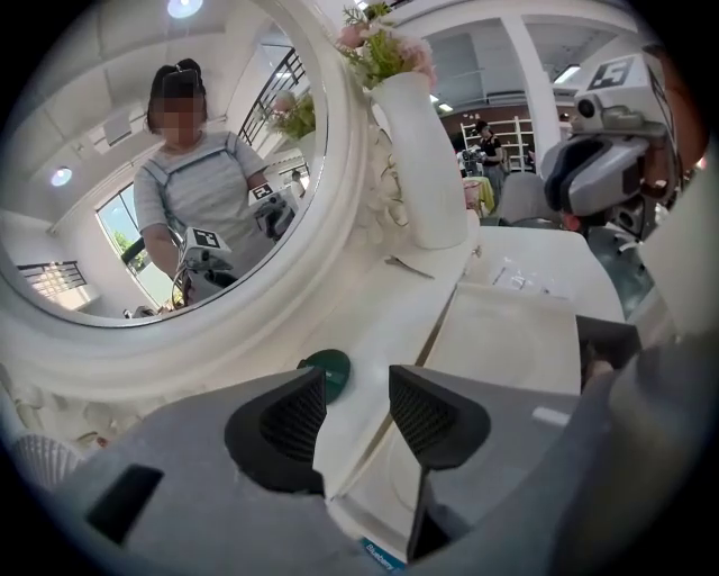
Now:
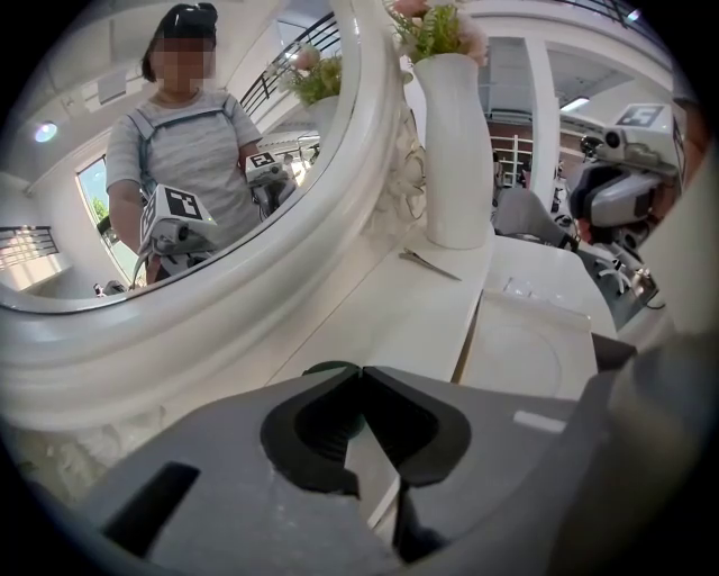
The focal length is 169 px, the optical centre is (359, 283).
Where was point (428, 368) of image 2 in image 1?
[402, 355]
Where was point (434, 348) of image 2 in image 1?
[405, 337]
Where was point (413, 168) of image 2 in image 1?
[389, 183]
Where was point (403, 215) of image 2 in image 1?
[388, 226]
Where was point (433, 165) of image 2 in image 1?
[402, 178]
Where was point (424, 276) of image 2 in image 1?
[404, 277]
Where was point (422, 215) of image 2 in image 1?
[409, 221]
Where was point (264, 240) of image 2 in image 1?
[269, 267]
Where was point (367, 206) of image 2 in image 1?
[346, 228]
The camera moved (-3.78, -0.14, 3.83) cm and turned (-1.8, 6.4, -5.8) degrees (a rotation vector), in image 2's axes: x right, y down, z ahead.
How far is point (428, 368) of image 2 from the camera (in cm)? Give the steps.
Same point in image 1: (402, 355)
Lens distortion: too large to triangulate
Depth ~ 11.3 cm
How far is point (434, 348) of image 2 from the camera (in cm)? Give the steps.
Same point in image 1: (405, 337)
Lens distortion: small
With the camera's turn undone = (405, 337) rotated by (1.8, -6.4, 5.8) degrees = (380, 333)
Shift in x = 380 - 434 = -54 px
Pixels from centre = 380 - 359 = 21 px
Depth = (focal length * move right - pixels from centre * move ahead) / shift = (169 * (-3.78) - 21 * 3.83) / (-54) = (-638.82 - 80.43) / (-54) = -719.25 / (-54) = 13.3 cm
